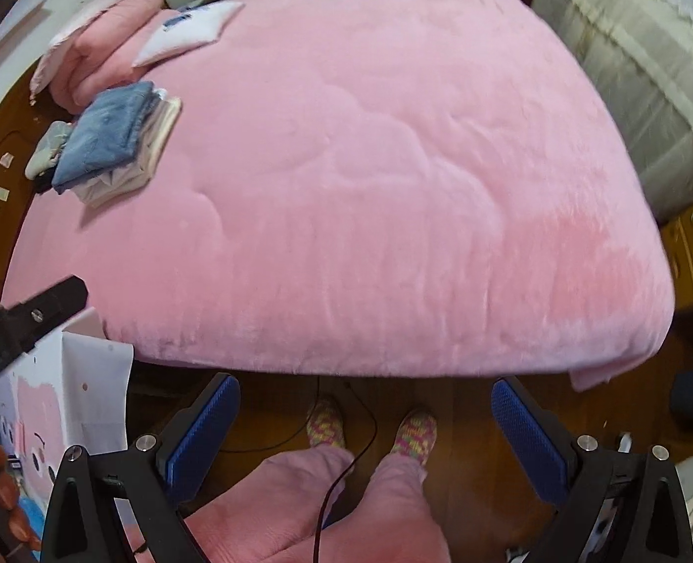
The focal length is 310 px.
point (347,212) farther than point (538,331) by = 0.096 meters
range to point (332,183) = 0.479 meters
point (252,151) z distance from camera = 0.529 meters
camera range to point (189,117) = 0.604 meters
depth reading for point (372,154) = 0.485 meters
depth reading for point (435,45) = 0.553 meters
